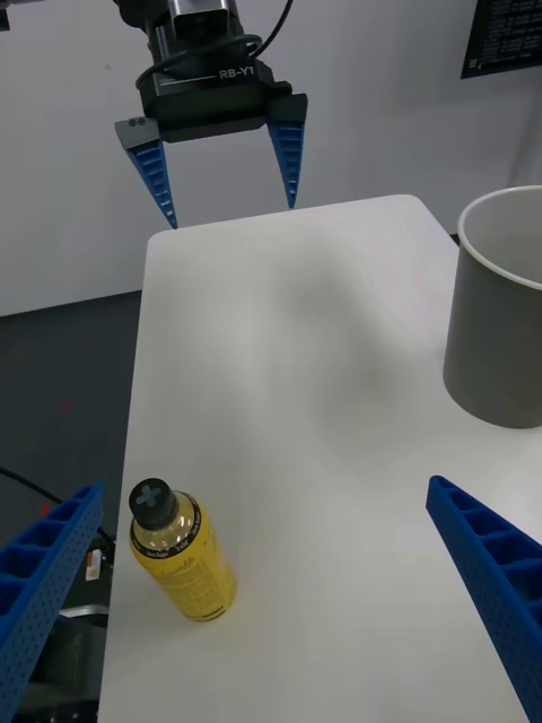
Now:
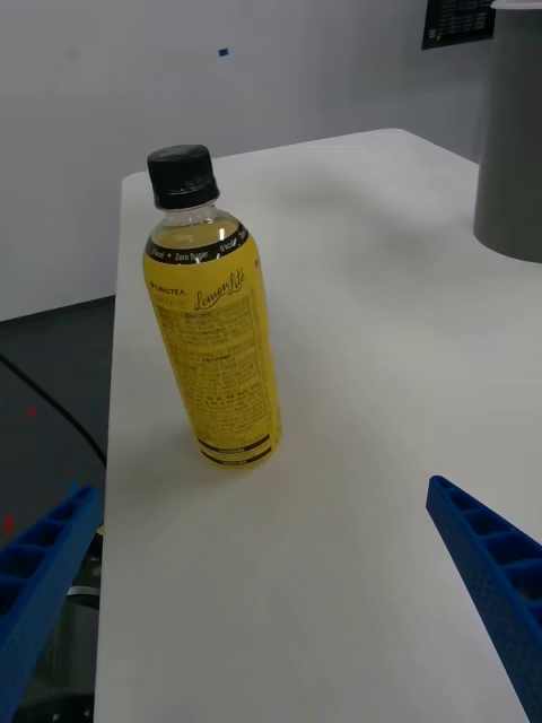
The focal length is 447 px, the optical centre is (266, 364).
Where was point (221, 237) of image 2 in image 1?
[178, 540]
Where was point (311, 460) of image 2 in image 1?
[252, 621]
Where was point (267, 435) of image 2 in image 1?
[220, 606]
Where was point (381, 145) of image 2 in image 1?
[391, 223]
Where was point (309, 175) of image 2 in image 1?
[316, 263]
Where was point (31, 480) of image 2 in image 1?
[63, 472]
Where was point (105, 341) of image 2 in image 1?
[134, 338]
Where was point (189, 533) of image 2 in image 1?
[159, 676]
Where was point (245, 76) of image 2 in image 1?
hidden
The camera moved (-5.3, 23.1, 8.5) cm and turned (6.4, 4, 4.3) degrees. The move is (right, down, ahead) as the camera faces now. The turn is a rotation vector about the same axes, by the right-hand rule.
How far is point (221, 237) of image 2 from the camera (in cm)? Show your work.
Same point in image 1: (178, 540)
Lens distortion: small
Without the rotation = (178, 540) rotated by (-6.4, -4, -4.3) degrees = (156, 612)
Shift in y = 612 − 237 = 375 px
Pixels from centre = 612 − 364 = 248 px
Depth = (focal length × move down − pixels from centre × move ahead) / shift = (447 × 23.1 − 248 × 8.5) / 375 = (10325.7 − 2108) / 375 = 8217.7 / 375 = 21.9 cm
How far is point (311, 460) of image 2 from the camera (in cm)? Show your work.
Same point in image 1: (252, 621)
Lens distortion: small
Without the rotation = (252, 621) rotated by (-6.4, -4, -4.3) degrees = (241, 695)
Shift in y = 695 − 460 = 235 px
Pixels from centre = 695 − 364 = 331 px
Depth = (focal length × move down − pixels from centre × move ahead) / shift = (447 × 23.1 − 331 × 8.5) / 235 = (10325.7 − 2813.5) / 235 = 7512.2 / 235 = 32.0 cm
